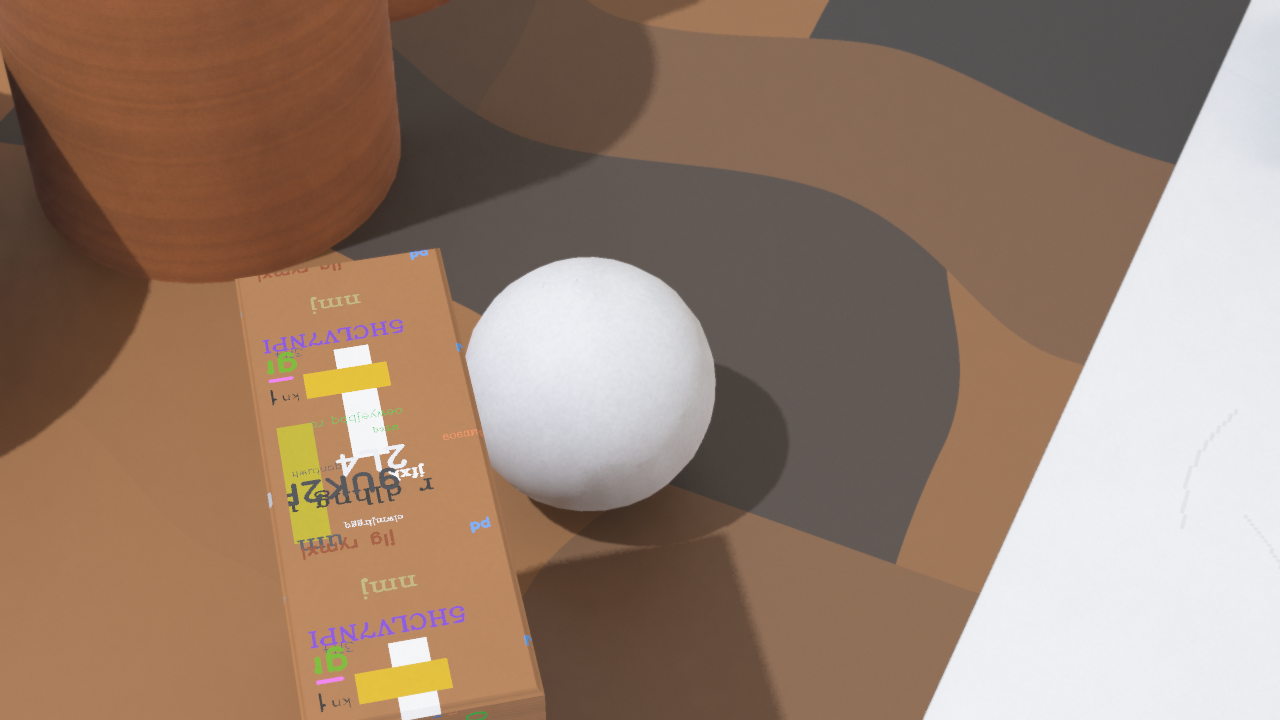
1. the depth at the ball at (590, 383)? (Unit: centimetres)
38.9
2. Report the depth value at the spot at pixel (190, 198). (Unit: centimetres)
44.1
3. what depth is the spot at pixel (1081, 679) at
(Unit: centimetres)
39.6
4. depth from camera for the spot at pixel (133, 539)
(Unit: centimetres)
41.6
5. Where along the depth axis is the spot at pixel (547, 695), counting from the camera? (Unit: centimetres)
39.4
6. How far is the ball at (590, 383) from the spot at pixel (26, 689)? (Unit: centimetres)
10.4
